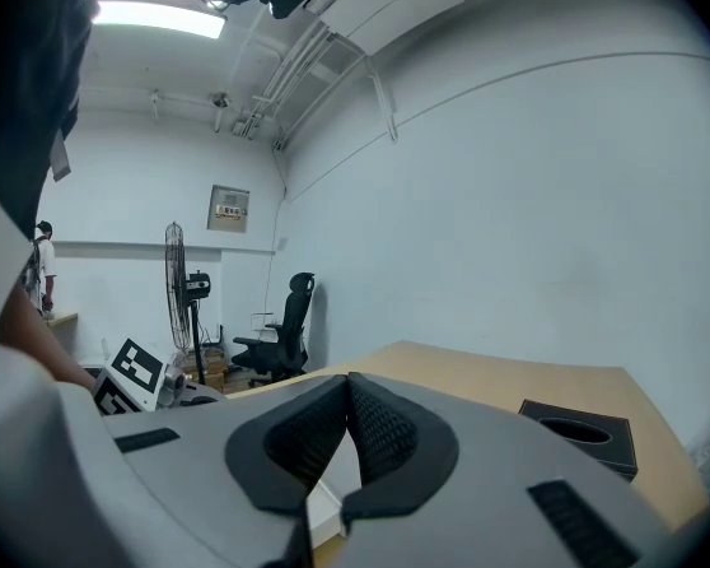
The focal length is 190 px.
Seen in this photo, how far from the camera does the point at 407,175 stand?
1.024 m

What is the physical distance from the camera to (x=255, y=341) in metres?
1.286

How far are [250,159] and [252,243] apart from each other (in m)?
1.097

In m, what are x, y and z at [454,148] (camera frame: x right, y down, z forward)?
(0.520, -0.699, 0.806)

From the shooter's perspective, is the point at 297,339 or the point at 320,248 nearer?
the point at 297,339

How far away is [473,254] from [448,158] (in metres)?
0.523

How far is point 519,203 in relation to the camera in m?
0.626

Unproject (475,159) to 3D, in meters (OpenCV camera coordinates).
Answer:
(0.582, -0.594, 0.741)

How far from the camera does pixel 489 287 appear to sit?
2.436 ft

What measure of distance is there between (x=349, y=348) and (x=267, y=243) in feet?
5.279

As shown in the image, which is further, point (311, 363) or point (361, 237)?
point (311, 363)

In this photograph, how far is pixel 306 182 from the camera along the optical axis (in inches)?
73.29

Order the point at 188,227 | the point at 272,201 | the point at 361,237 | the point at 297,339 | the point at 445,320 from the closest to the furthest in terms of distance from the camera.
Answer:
1. the point at 445,320
2. the point at 361,237
3. the point at 297,339
4. the point at 188,227
5. the point at 272,201

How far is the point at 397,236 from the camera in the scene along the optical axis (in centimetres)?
109.6

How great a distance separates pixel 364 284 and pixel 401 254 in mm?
342

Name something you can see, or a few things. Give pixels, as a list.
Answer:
- strip ceiling light [155, 15]

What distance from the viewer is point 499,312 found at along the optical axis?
71.0 cm

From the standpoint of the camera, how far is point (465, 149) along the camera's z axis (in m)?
0.769
